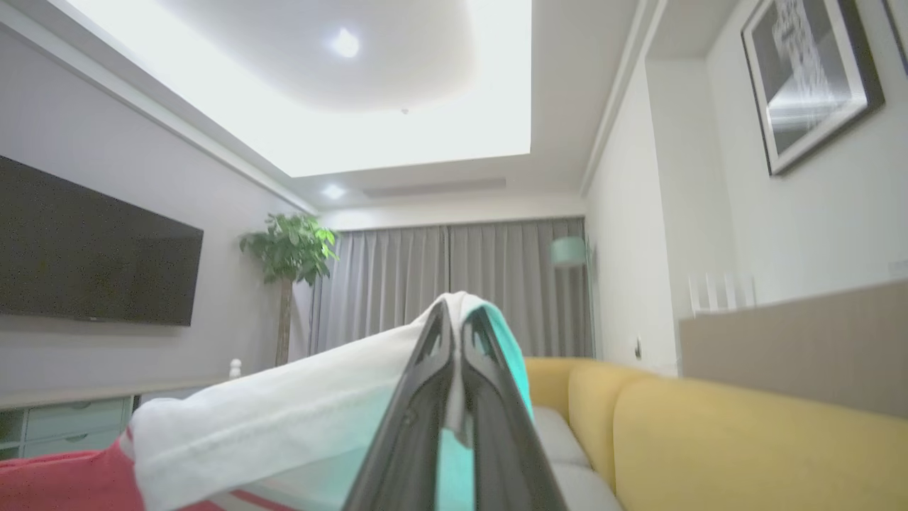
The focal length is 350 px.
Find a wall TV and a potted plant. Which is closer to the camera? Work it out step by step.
Wall TV: at (93, 255), depth ~ 181.9 cm
Potted plant: at (288, 249), depth ~ 311.0 cm
Comparison: 181.9 < 311.0
Closer: wall TV
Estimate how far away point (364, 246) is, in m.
3.902
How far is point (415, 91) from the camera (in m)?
2.278
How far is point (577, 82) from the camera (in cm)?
213.0
